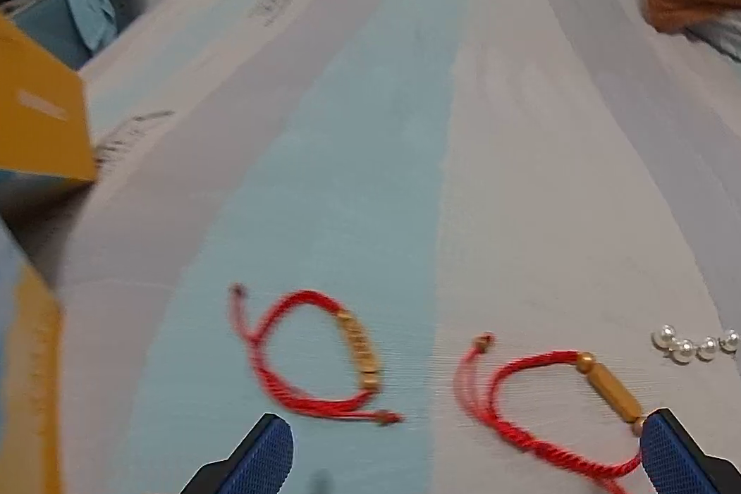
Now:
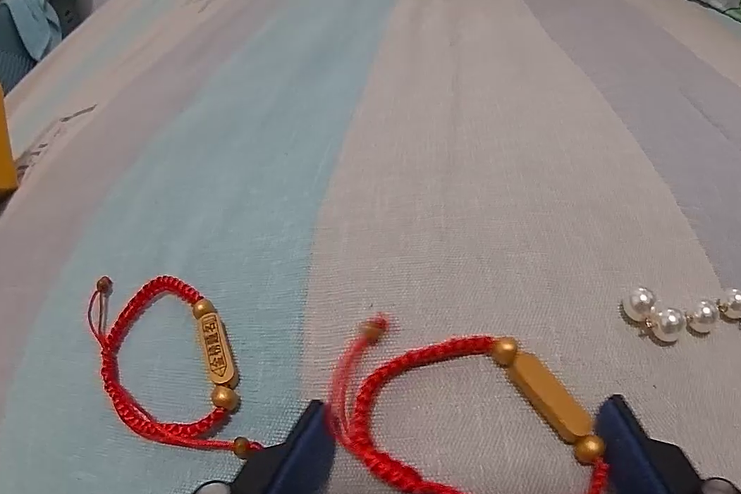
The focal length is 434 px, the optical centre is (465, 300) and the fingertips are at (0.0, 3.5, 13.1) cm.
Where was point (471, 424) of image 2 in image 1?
[562, 407]
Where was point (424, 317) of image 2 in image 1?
[518, 333]
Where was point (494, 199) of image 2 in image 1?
[564, 250]
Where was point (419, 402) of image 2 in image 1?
[527, 392]
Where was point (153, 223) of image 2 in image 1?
[278, 241]
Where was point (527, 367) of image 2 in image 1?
[601, 373]
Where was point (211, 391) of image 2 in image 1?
[360, 377]
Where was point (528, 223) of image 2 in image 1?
[588, 270]
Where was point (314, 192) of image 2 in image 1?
[423, 230]
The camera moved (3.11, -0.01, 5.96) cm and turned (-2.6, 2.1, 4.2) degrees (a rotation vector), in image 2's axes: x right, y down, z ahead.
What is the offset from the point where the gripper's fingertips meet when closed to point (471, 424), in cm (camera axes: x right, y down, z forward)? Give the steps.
In image 1: (562, 407)
Lens distortion: small
Without the rotation = (562, 407) rotated by (2.6, -2.1, -4.2) degrees = (551, 379)
Parallax in x = 551 - 471 = 80 px
Pixels from centre = 551 - 465 = 86 px
Depth = (focal length × move right - pixels from centre × move ahead) / parallax = (434 × 3.11 - 86 × 5.96) / 80 = (1349.74 - 512.56) / 80 = 837.18 / 80 = 10.5 cm
Right of the camera = (x - centre x) × depth / focal length = (471 - 465) × 10.5 / 434 = 0.1 cm
Down from the camera = (y - centre y) × depth / focal length = (424 - 300) × 10.5 / 434 = 3.0 cm
From the fingertips = (right, down, depth) - fingertips = (0.1, 3.0, 10.5) - (0.0, 3.5, 13.1) = (0.1, -0.5, -2.6) cm
Between the fingers? maybe
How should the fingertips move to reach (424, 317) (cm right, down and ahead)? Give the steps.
In image 1: (518, 333)
Lens distortion: small
Without the rotation = (518, 333) rotated by (2.6, -2.1, -4.2) degrees = (503, 310)
Parallax in x = 503 - 424 = 79 px
Pixels from centre = 503 - 465 = 38 px
Depth = (focal length × move right - pixels from centre × move ahead) / parallax = (434 × 3.11 - 38 × 5.96) / 79 = (1349.74 - 226.48) / 79 = 1123.26 / 79 = 14.2 cm
Right of the camera = (x - centre x) × depth / focal length = (424 - 465) × 14.2 / 434 = -1.3 cm
Down from the camera = (y - centre y) × depth / focal length = (317 - 300) × 14.2 / 434 = 0.6 cm
From the fingertips = (right, down, depth) - fingertips = (-1.3, 0.6, 14.2) - (0.0, 3.5, 13.1) = (-1.3, -2.9, 1.1) cm
Between the fingers? no
